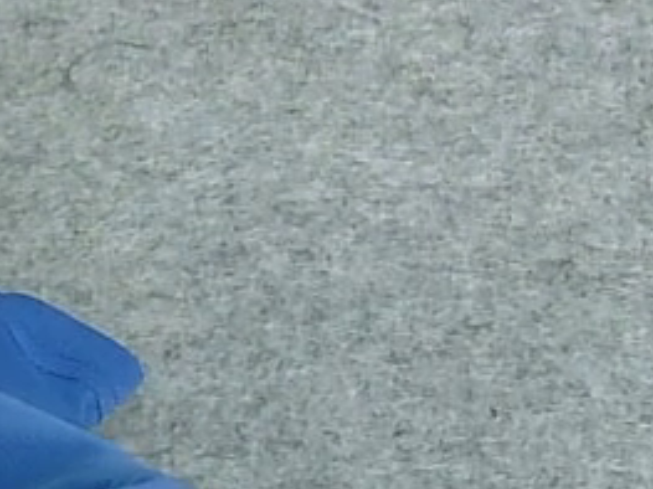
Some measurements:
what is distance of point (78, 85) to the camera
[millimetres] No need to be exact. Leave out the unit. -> 376
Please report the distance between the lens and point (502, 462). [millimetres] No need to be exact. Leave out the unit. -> 302
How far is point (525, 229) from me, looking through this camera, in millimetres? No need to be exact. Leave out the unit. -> 350
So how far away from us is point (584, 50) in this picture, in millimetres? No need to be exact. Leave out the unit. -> 396
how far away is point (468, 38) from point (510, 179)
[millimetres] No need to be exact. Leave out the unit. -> 62
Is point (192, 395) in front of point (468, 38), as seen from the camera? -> yep
